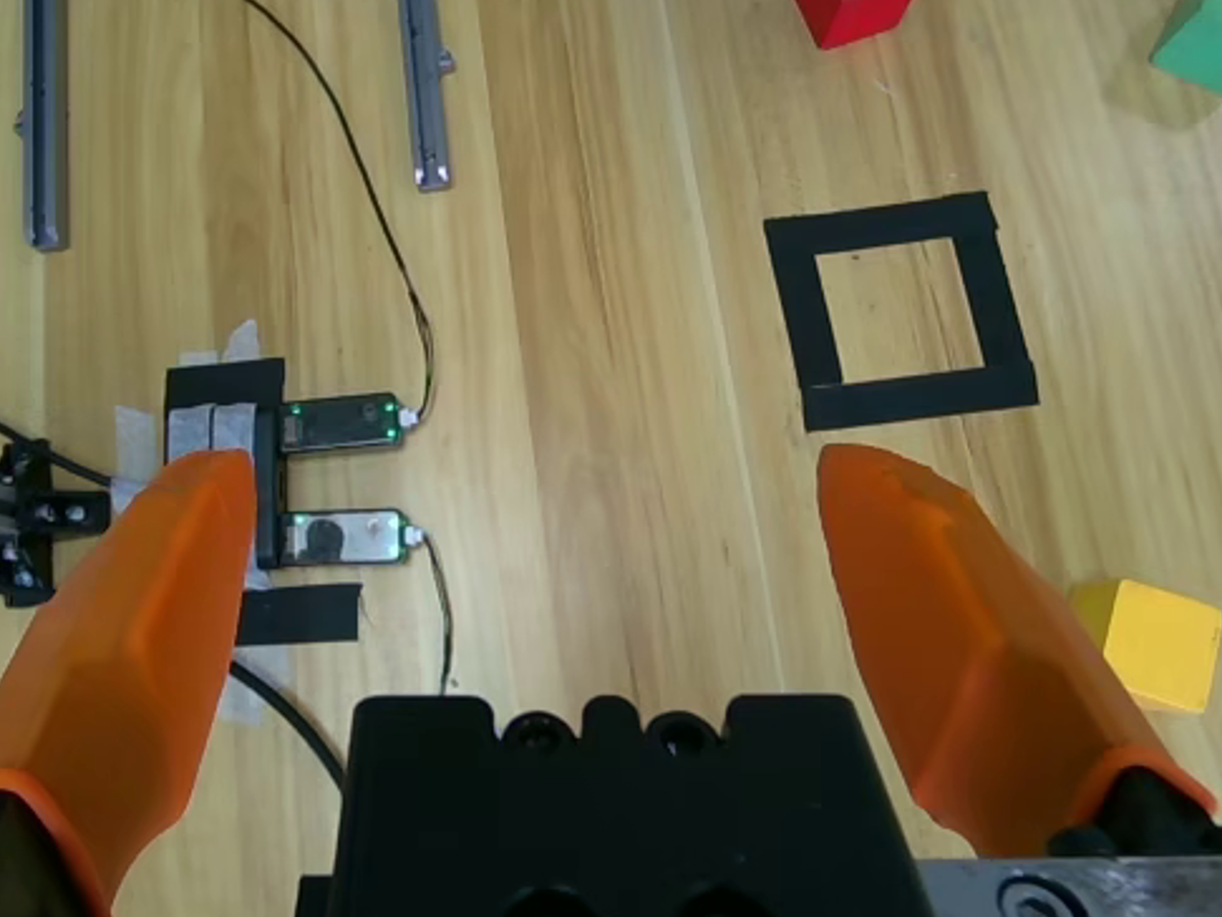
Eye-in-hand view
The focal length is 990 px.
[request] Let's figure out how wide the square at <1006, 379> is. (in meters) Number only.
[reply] 0.101
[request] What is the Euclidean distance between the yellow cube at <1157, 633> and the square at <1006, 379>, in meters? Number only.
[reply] 0.121
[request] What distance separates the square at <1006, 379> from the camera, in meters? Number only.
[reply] 0.432
